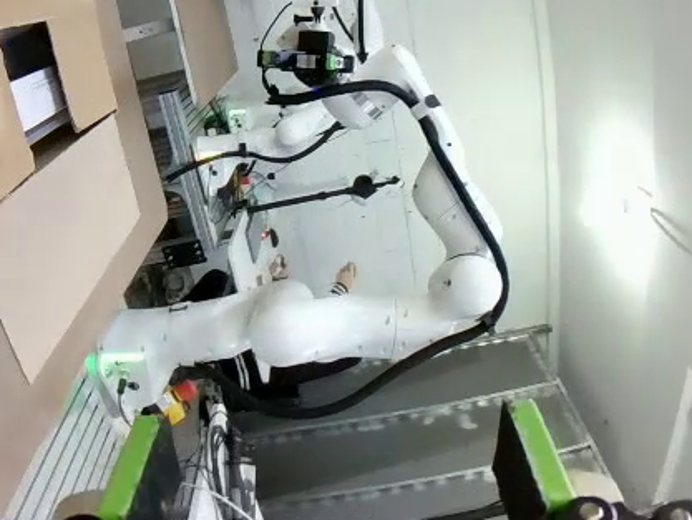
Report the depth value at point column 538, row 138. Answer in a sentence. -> In this image, the depth of point column 538, row 138 is roughly 3543 millimetres.
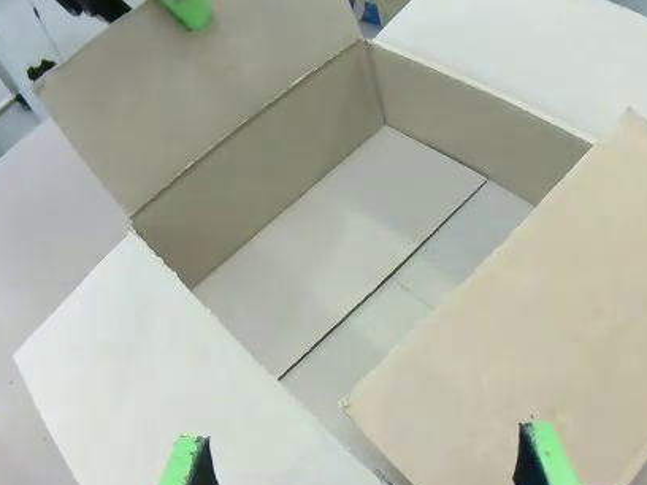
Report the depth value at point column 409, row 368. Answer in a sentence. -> In this image, the depth of point column 409, row 368 is roughly 246 millimetres.
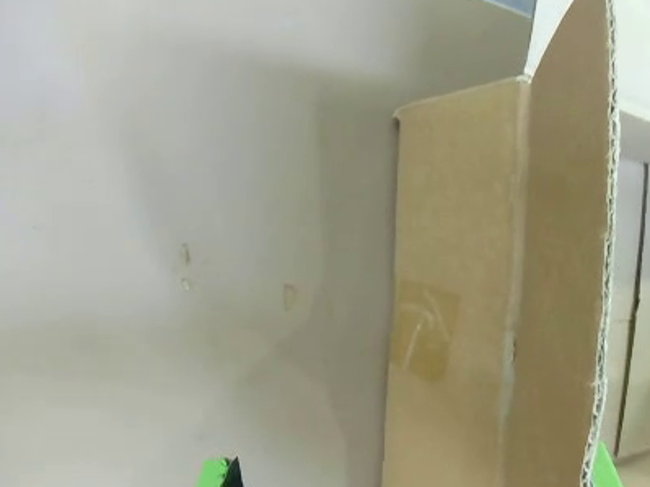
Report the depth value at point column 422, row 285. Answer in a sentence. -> In this image, the depth of point column 422, row 285 is roughly 290 millimetres.
